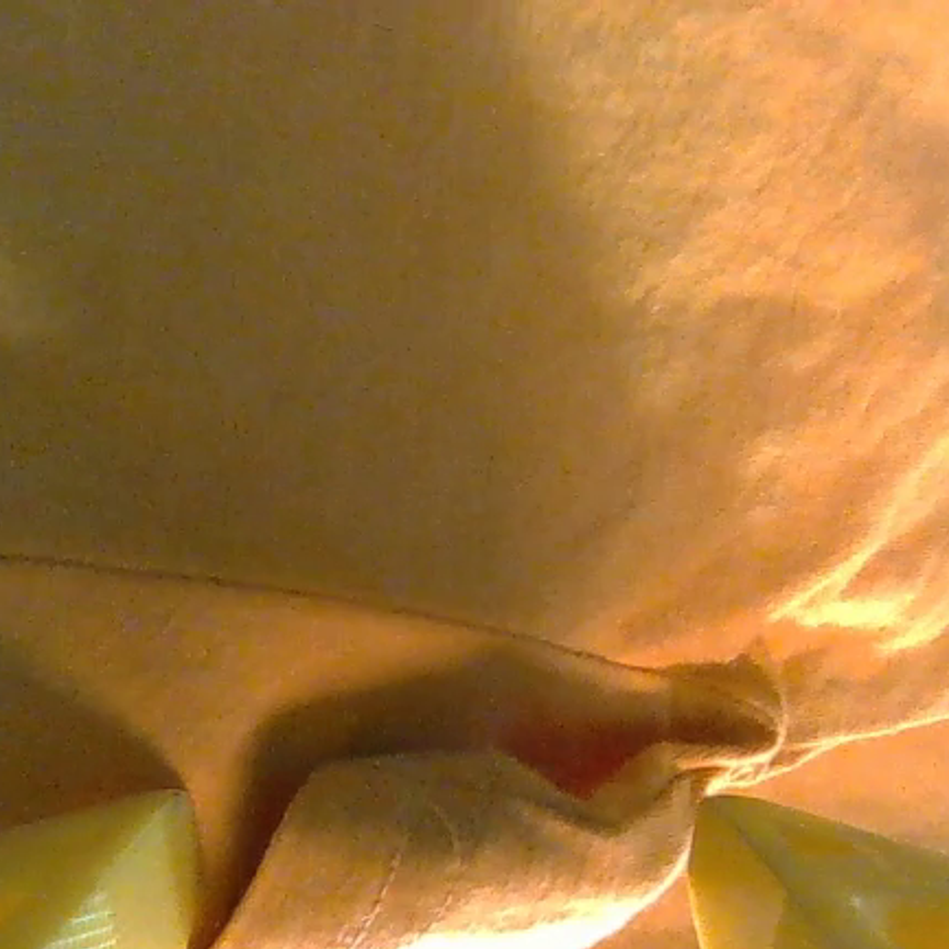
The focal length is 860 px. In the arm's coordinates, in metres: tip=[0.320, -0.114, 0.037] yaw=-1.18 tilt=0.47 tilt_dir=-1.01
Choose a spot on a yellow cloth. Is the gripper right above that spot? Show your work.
Yellow cloth: pixel (180, 340)
Where the gripper would land: (443, 838)
Error right in the picture ≈ -0.020 m
Error up in the picture ≈ 0.054 m
Picture right, in the arm's axes = (cos(yaw), sin(yaw)) = (cos(-1.18), sin(-1.18)) = (0.381, -0.925)
Picture up, in the arm's axes = (-sin(yaw), cos(yaw)) = (0.925, 0.381)
Move = error right × picture right + error up × picture up = -0.020 × (0.381, -0.925) + 0.054 × (0.925, 0.381) = (0.042, 0.039) m
New position = tip + move = (0.320, -0.114) + (0.042, 0.039) = (0.362, -0.075) m
Length of the move = √(0.042² + 0.039²) = 0.057 m
Lined up (within 0.02 m)? 0.057 ≥ 0.02, so no
